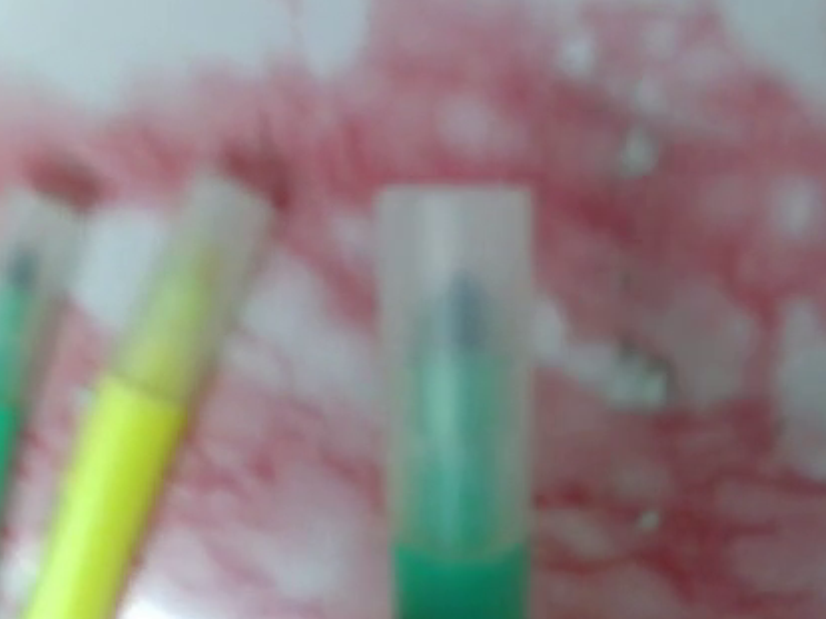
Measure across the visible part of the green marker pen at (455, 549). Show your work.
Actual size ≈ 1.3 cm
Edge pixels: (394, 549), (527, 549)
Apparent size = 527 - 394 = 133 px
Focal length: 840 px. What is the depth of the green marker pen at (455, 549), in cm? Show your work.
Depth = focal length × actual size / apparent size = 840 × 1.3 / 133 = 8.2 cm
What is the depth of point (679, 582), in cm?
12.9
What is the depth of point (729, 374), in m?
0.132
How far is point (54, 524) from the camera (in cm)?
11.9
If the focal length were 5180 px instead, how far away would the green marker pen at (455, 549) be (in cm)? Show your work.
Depth = focal length × actual size / apparent size = 5180 × 1.3 / 133 = 50.6 cm
